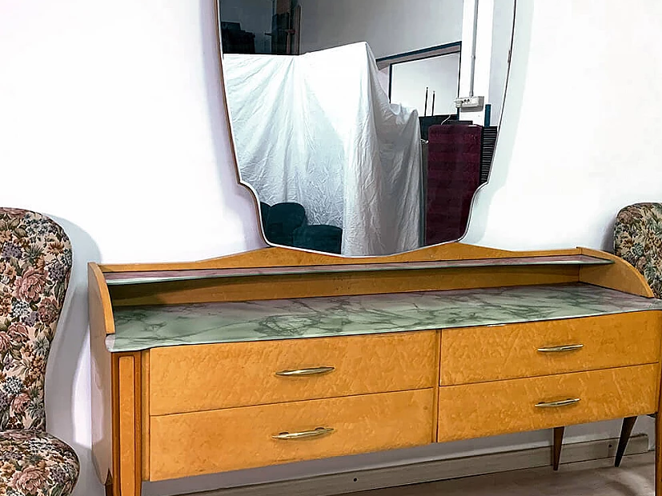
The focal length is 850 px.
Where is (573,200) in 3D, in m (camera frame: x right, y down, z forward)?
(0.80, -0.16, 2.80)

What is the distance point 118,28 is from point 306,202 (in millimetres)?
656

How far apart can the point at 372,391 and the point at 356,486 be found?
71cm

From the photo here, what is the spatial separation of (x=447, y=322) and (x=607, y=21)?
1271 mm

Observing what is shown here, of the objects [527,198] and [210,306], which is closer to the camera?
[210,306]

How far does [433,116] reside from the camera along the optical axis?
249cm

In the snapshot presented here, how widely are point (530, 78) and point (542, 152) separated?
24 centimetres

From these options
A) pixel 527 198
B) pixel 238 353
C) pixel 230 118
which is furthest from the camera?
pixel 527 198

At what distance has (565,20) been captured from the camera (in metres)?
2.70

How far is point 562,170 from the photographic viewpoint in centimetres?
278

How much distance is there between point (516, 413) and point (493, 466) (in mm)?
672

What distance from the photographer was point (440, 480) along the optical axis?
274 centimetres

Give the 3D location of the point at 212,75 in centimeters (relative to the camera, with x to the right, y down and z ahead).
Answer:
(-32, -46, 230)

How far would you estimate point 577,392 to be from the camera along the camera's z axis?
2288 millimetres

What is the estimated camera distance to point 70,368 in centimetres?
230

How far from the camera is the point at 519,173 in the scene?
2714 millimetres

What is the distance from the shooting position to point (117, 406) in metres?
1.82

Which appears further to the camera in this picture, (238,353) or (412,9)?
(412,9)

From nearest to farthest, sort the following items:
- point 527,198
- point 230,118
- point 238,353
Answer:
point 238,353 < point 230,118 < point 527,198

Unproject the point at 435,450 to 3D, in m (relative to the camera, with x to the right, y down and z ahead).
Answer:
(0.34, 0.66, 2.74)

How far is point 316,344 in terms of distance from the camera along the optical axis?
6.48 ft

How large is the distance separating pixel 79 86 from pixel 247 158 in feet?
1.50
